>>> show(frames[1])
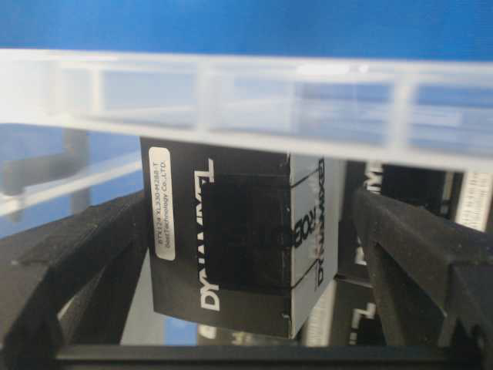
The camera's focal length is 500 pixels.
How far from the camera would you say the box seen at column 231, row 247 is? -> 0.138 m
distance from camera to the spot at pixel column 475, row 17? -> 0.195 m
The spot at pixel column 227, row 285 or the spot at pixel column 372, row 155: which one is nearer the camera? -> the spot at pixel column 372, row 155
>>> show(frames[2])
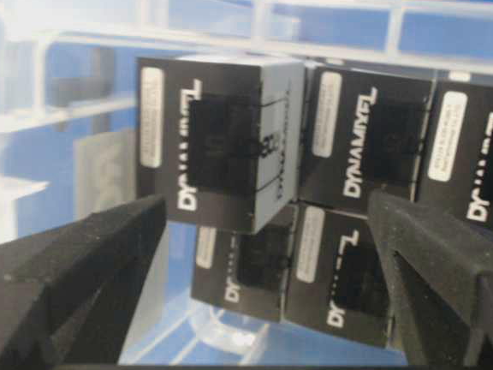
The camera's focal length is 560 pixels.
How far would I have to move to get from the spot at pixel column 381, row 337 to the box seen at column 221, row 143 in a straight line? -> 0.117 m
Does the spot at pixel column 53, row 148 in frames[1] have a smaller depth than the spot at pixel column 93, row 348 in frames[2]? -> nope
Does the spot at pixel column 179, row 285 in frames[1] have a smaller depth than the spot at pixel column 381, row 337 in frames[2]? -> yep
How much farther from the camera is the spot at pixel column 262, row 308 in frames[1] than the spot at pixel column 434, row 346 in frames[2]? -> 0.022 m
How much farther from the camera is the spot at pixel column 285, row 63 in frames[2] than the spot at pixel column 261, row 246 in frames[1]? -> 0.066 m
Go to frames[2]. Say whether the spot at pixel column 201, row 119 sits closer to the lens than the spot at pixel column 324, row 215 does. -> yep
